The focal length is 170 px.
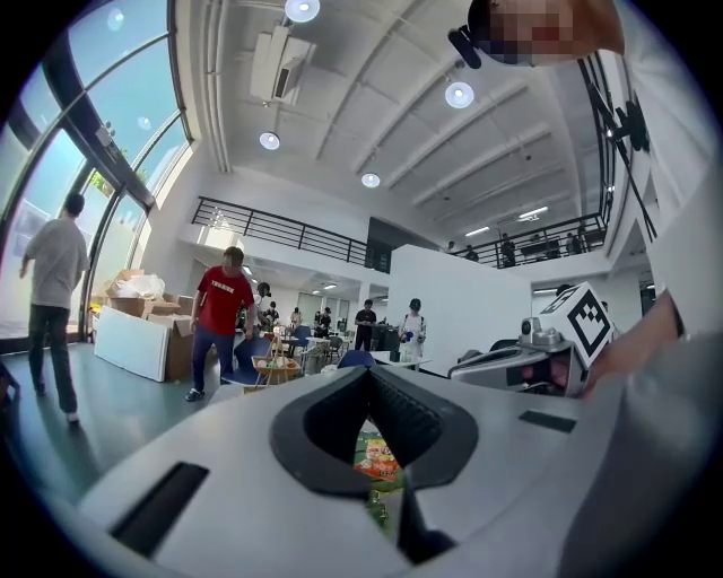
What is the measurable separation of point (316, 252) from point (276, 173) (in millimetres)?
2757

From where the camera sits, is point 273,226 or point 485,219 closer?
point 273,226

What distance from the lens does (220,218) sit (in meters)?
3.521

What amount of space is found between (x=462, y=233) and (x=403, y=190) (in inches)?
156.60

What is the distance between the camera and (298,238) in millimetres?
4572

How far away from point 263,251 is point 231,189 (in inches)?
84.46

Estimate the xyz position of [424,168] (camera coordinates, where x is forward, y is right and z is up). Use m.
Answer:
(4.996, 2.080, 4.020)

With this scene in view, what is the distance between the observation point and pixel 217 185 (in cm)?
341.3

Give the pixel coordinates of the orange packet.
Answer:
(382,458)

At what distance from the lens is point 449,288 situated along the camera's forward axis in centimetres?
370.8

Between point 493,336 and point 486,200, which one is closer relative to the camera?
point 493,336

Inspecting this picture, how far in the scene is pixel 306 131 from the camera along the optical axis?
3.732m

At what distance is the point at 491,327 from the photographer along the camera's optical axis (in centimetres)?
273.2

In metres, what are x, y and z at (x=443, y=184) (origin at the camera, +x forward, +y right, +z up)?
(5.299, 2.881, 3.659)

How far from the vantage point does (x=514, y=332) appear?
237.1 centimetres

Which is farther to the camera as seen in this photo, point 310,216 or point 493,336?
point 310,216

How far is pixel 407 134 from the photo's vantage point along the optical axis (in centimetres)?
397.5

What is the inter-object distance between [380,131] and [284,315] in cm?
778.0
